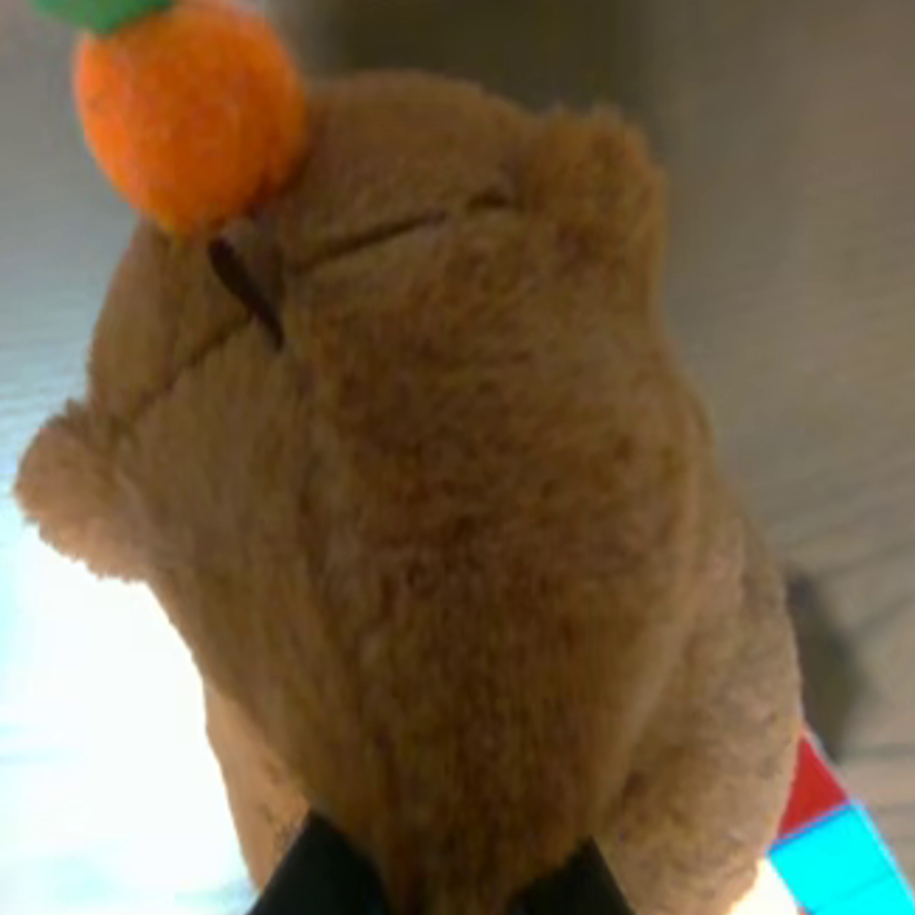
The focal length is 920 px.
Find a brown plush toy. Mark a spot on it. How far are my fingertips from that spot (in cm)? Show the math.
Where the fingertips would meet: at (434, 816), depth ~ 9.5 cm
Brown plush toy: at (378, 451), depth ~ 7.5 cm
Ahead = object depth - fingertip depth = 7.5 - 9.5 = -2.0 cm
Right of the fingertips ~ -0.5 cm
Down from the fingertips ~ -3.7 cm
Distance = sqrt(ahead**2 + right**2 + down**2) = sqrt((-2.0)**2 + (-0.5)**2 + (-3.7)**2) = 4.2 cm
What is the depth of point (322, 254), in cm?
8.1
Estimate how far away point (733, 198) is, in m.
0.214
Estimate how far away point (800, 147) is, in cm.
21.1
